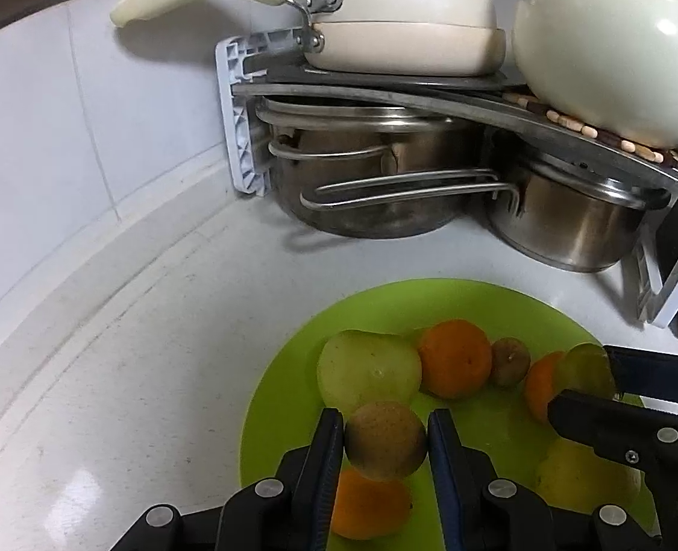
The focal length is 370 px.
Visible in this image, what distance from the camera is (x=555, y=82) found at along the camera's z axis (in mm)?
175

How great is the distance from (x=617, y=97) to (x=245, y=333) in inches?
10.82

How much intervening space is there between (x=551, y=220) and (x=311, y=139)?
193 millimetres

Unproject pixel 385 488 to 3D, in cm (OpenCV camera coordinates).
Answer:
(1.7, 8.3, 12.9)

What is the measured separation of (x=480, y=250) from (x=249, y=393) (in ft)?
0.705

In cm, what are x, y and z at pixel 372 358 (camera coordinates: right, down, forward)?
(1.5, 3.6, 16.0)

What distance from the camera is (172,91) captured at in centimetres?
27.9

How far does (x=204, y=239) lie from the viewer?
331mm

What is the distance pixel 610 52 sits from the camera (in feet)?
0.444

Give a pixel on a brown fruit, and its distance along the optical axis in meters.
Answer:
(385, 438), 0.104 meters

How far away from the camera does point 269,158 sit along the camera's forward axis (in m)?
0.355

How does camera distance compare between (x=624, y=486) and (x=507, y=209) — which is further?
(x=507, y=209)

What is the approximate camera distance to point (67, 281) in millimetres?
237

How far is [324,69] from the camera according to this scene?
269 mm

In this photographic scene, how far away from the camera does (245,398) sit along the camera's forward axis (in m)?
0.202

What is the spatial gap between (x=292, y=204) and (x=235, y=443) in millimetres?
213

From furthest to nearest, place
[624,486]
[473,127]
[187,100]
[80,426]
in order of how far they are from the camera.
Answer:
[187,100], [473,127], [80,426], [624,486]

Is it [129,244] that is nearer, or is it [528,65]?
[528,65]
